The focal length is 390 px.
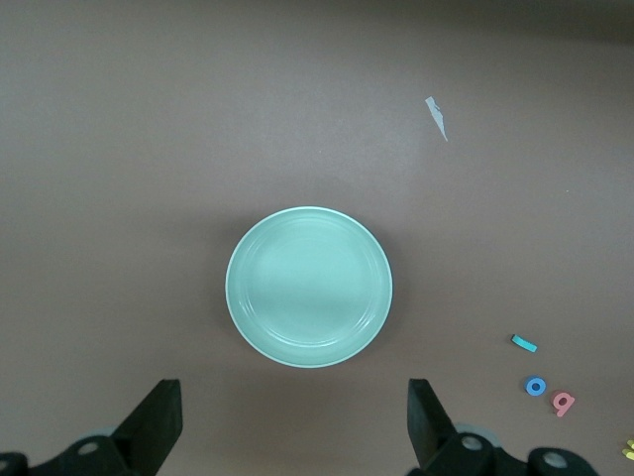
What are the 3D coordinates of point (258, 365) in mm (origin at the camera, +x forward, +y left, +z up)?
(500, 81, -161)

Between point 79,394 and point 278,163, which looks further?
point 79,394

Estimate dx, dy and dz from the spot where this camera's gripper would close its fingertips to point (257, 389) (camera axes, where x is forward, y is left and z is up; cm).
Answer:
(34.1, 7.3, -13.2)

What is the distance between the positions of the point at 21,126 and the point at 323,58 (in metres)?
0.366

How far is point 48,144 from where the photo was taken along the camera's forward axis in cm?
45.5

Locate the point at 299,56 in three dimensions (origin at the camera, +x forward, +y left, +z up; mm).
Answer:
(439, 23, 214)

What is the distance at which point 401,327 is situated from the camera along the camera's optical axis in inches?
19.35

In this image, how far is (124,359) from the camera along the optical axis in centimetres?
49.9

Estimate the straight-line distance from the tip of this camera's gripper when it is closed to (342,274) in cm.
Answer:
31.3

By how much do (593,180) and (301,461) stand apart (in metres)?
0.521

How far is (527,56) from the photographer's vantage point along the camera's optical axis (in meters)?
0.438

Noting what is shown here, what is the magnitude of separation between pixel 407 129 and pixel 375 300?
0.686 feet

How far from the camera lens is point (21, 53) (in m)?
0.438

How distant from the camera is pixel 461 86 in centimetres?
44.4

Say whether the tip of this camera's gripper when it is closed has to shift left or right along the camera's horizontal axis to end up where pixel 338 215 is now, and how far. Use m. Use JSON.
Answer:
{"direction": "right", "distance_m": 0.031}

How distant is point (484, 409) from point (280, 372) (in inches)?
10.90

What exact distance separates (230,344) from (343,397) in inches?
6.46

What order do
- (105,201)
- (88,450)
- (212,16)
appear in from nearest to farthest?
(88,450) → (212,16) → (105,201)

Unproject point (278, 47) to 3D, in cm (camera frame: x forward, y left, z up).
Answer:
(43.7, 4.7, 22.3)

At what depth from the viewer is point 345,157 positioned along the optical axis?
18.00 inches

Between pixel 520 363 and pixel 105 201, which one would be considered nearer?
pixel 105 201

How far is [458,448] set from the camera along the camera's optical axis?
102 mm

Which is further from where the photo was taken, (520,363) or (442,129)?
(520,363)

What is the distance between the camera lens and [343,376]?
0.502 meters

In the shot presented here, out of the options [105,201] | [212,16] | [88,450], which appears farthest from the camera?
[105,201]

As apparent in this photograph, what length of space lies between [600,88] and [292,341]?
0.475 m

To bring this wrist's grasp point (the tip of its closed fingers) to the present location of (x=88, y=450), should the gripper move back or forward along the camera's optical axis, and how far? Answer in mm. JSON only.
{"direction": "back", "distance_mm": 63}
